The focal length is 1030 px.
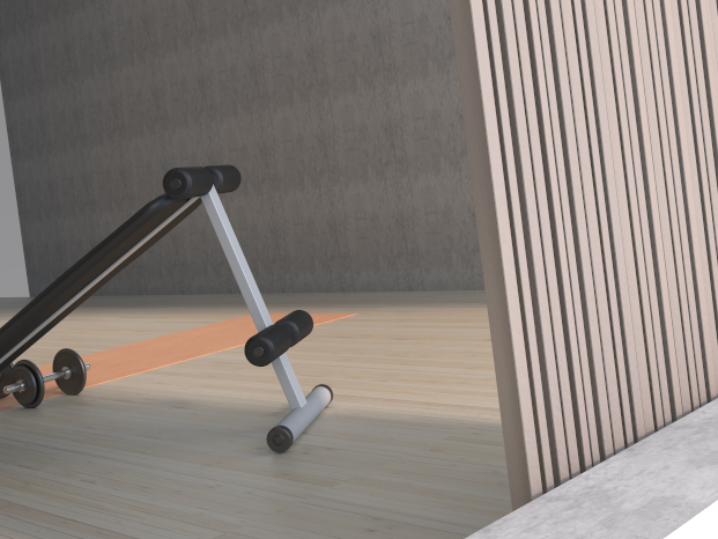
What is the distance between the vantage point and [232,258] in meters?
2.79

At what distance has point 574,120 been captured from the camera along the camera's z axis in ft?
4.67

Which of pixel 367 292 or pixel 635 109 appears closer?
pixel 635 109

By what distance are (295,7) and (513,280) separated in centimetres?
484

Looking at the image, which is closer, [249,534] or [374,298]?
[249,534]

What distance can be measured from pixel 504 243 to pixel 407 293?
427cm

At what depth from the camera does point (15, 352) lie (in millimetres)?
3047

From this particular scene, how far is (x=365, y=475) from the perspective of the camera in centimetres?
233

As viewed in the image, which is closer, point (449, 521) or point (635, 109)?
point (635, 109)

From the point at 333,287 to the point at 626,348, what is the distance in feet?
14.8

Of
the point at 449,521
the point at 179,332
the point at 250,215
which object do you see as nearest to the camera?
the point at 449,521

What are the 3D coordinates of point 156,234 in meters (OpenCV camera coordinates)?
(-0.58, -0.10, 2.92)

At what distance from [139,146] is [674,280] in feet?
19.2

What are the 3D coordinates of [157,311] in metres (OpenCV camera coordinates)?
(-1.21, 0.25, 6.11)

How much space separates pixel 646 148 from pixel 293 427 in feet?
4.49

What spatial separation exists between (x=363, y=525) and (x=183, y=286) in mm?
5086

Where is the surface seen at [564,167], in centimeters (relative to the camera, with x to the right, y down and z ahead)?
(28, -14, 141)

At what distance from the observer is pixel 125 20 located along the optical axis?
22.8 ft

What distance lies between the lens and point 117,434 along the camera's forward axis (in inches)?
119

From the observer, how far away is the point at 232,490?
233 cm

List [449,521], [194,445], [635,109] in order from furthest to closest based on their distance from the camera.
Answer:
[194,445] → [449,521] → [635,109]

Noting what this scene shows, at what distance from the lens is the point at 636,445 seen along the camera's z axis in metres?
1.44

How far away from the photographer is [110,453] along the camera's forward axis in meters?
2.79
